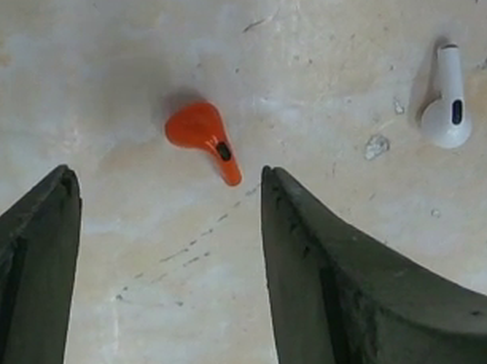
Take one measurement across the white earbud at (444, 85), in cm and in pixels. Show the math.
True size ~ 3.2 cm
Edges: (444, 43), (444, 147)
Size in pixels = 147 - 43 = 104 px
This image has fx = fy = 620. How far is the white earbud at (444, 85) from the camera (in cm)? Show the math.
Depth = focal length * true size / size in pixels = 620 * 3.2 / 104 = 19.1 cm
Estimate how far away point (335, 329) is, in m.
0.080
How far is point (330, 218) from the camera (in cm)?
11.0
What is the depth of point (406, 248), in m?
0.221
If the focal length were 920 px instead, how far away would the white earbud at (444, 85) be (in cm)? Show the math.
Depth = focal length * true size / size in pixels = 920 * 3.2 / 104 = 28.3 cm
